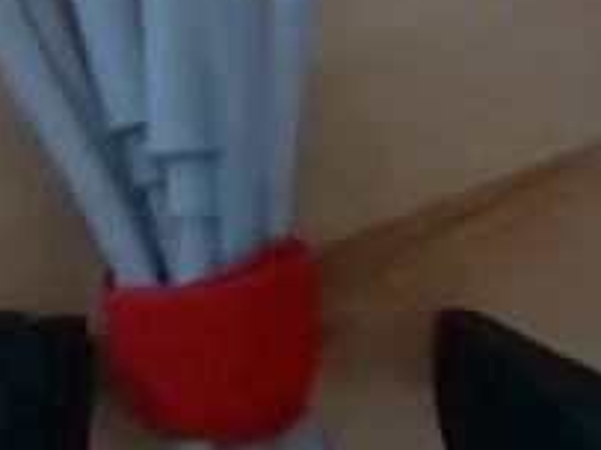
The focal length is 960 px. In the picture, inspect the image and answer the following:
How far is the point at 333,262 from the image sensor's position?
0.338 feet

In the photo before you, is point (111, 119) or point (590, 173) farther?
point (590, 173)

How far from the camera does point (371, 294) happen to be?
0.344 feet

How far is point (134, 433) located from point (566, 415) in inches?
1.80

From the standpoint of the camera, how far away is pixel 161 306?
0.090 metres

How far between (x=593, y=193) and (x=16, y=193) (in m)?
0.063

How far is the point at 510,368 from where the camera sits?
91 mm

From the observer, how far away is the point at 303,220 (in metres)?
0.101

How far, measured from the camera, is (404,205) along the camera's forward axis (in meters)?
0.103

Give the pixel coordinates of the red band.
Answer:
(179, 359)

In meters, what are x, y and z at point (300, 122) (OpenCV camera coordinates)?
(0.000, -0.010, 0.097)

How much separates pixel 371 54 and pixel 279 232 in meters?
0.020

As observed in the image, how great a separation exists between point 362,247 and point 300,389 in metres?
0.017

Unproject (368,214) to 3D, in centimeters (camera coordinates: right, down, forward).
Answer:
(0.7, -0.1, 10.2)

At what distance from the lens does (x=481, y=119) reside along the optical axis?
0.103 meters

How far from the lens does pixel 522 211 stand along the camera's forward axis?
0.356 ft
